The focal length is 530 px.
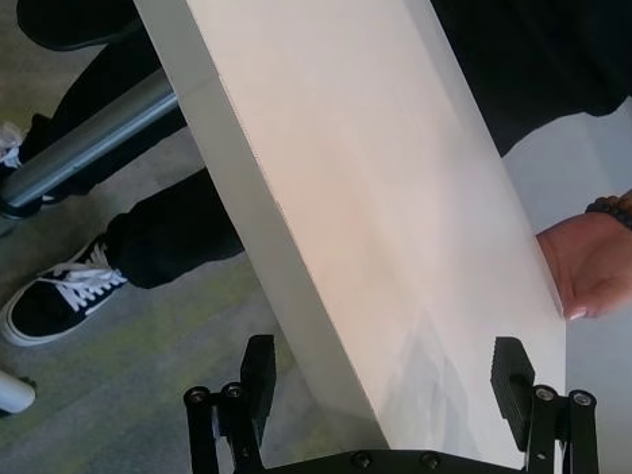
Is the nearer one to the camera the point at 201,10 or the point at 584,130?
the point at 201,10

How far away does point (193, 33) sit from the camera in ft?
0.474

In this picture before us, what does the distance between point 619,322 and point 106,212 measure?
121.9 cm

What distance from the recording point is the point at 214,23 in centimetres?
15.0

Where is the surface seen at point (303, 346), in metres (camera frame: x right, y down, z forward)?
(-0.004, 0.032, 0.157)

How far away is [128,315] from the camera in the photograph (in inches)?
41.91

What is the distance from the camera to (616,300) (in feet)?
1.392

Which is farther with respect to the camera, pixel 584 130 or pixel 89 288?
pixel 584 130

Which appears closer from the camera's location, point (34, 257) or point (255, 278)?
point (34, 257)

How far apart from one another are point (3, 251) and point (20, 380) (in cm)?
21.9

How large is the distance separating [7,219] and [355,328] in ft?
1.375

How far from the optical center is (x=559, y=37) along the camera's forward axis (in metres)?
0.469

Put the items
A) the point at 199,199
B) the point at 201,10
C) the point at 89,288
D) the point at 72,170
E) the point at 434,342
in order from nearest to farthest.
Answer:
the point at 201,10 → the point at 434,342 → the point at 72,170 → the point at 199,199 → the point at 89,288

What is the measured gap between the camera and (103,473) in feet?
3.012

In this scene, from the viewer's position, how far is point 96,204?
1084mm

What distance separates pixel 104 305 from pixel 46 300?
15.4 cm

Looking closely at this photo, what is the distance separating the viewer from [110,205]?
1112 mm

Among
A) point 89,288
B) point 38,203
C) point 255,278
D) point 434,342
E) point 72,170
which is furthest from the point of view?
point 255,278

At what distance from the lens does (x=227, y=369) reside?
1231 millimetres

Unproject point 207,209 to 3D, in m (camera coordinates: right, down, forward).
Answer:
(-0.157, -0.040, 0.787)

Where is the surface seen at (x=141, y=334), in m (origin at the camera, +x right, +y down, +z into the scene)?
(-0.340, 0.189, 1.073)

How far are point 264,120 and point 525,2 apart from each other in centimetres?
40.5

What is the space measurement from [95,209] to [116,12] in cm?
91.5
